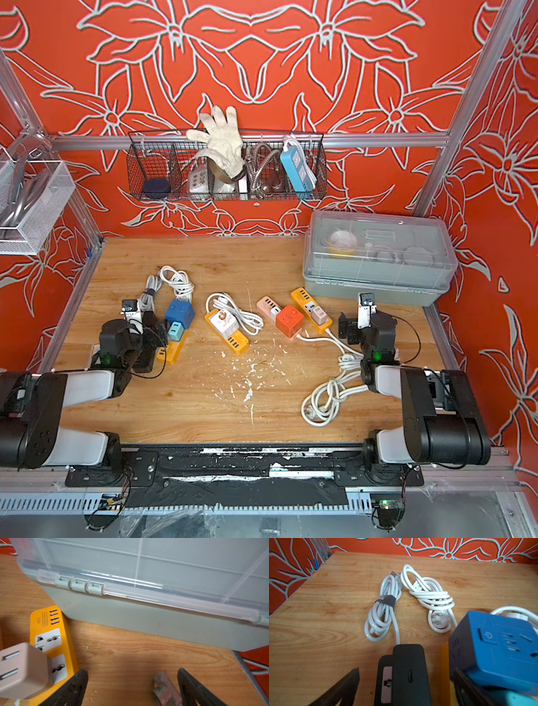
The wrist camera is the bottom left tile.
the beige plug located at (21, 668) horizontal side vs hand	left
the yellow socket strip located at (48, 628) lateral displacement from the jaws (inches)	5.8 to the left
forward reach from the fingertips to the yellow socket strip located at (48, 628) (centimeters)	7.8
